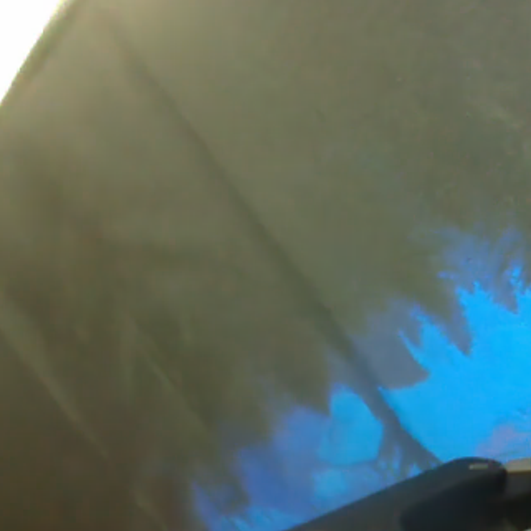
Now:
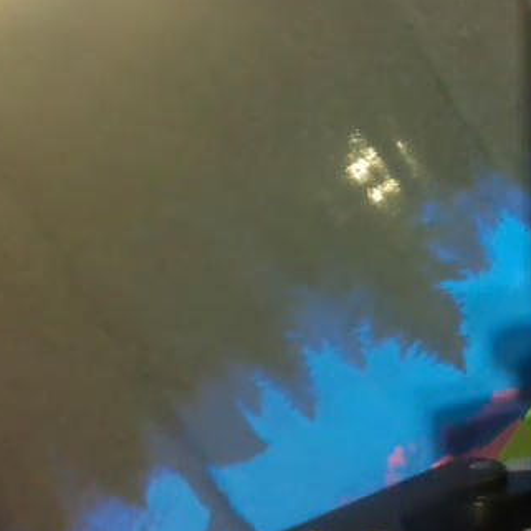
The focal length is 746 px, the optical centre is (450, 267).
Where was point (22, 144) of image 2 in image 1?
[189, 90]
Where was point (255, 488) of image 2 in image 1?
[420, 410]
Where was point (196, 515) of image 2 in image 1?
[371, 426]
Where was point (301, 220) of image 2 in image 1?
[448, 161]
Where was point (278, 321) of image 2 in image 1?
[431, 261]
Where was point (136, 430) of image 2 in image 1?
[315, 351]
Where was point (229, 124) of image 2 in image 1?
[370, 61]
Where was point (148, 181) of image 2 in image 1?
[300, 123]
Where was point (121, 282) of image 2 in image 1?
[288, 220]
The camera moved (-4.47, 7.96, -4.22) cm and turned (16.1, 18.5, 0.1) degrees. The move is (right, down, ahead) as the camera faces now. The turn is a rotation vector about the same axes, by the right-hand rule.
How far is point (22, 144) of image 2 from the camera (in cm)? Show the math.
Same point in image 1: (189, 90)
Lens distortion: small
Corrected for the turn = (189, 90) rotated by (-16.1, -18.5, -0.1) degrees = (-116, 293)
Disparity in y = 293 - 144 = 149 px
Pixels from centre = 293 - 267 = 26 px
Depth = (focal length * move down - pixels from centre * move ahead) / disparity = (746 * 7.96 - 26 * (-4.22)) / 149 = (5938.16 - (-109.72)) / 149 = 6047.88 / 149 = 40.6 cm
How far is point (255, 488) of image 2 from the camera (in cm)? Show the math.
Same point in image 1: (420, 410)
Lens distortion: small
Corrected for the turn = (420, 410) rotated by (-16.1, -18.5, -0.1) degrees = (148, 669)
Disparity in y = 669 - 488 = 181 px
Pixels from centre = 669 - 267 = 402 px
Depth = (focal length * move down - pixels from centre * move ahead) / disparity = (746 * 7.96 - 402 * (-4.22)) / 181 = (5938.16 - (-1696.44)) / 181 = 7634.6 / 181 = 42.2 cm
